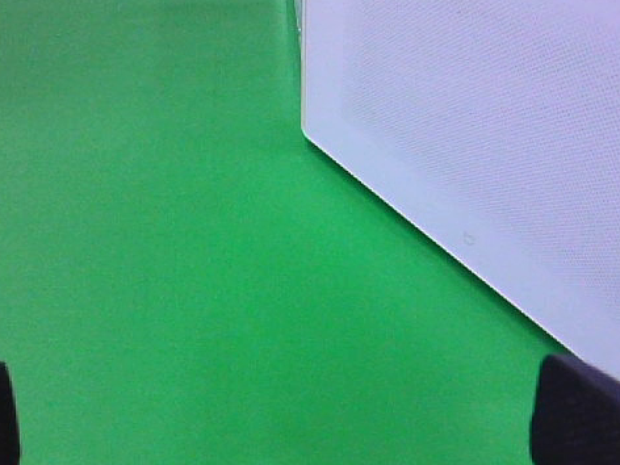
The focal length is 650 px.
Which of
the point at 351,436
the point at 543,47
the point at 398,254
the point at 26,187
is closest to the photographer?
the point at 543,47

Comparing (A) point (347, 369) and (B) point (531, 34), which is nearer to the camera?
(B) point (531, 34)

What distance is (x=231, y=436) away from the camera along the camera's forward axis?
379mm

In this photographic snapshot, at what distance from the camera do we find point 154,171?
0.544 m

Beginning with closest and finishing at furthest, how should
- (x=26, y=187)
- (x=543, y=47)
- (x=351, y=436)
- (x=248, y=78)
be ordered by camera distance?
1. (x=543, y=47)
2. (x=351, y=436)
3. (x=26, y=187)
4. (x=248, y=78)

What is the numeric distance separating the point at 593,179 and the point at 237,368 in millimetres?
233

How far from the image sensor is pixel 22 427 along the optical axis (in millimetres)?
381

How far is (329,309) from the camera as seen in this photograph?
444 mm

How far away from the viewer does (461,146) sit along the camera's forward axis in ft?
1.361

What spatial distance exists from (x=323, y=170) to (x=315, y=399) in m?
0.216

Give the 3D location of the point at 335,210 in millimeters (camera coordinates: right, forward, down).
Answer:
(20, 512, -17)

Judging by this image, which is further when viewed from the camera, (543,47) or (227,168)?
(227,168)

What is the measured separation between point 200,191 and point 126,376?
177mm

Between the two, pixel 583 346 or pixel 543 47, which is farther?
pixel 583 346

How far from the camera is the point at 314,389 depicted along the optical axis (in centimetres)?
40.0

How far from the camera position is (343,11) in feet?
1.496

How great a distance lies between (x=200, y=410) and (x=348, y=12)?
28.3 cm

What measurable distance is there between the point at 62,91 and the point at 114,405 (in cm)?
36.3

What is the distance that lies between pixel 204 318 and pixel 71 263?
0.378 ft

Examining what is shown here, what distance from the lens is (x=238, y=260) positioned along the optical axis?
1.555 feet

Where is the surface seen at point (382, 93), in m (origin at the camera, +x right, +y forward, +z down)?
(0.051, 0.459, -0.097)

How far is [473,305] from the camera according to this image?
0.447 metres

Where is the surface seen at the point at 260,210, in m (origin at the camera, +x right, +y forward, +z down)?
(-0.039, 0.511, -0.017)
